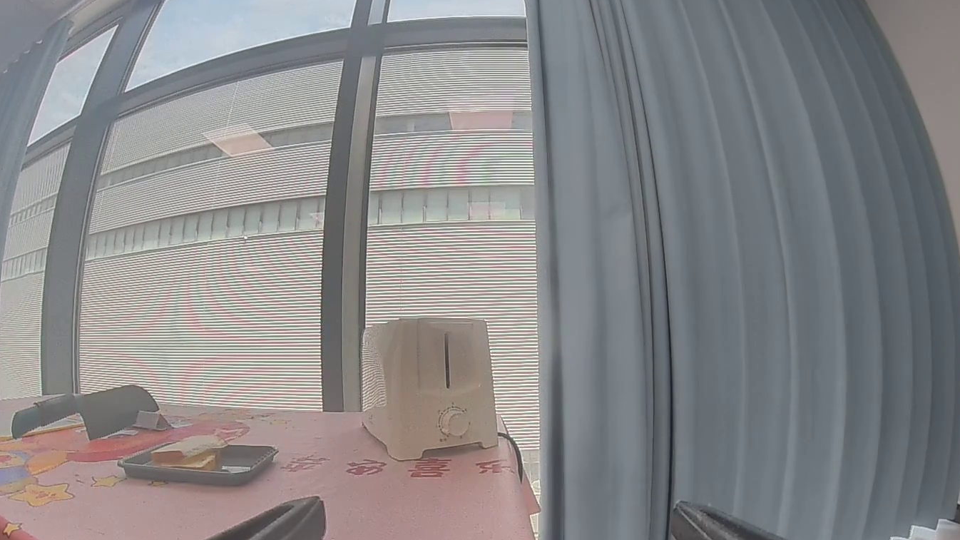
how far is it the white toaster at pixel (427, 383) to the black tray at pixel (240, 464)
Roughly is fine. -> 9in
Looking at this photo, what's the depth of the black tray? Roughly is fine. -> 14in
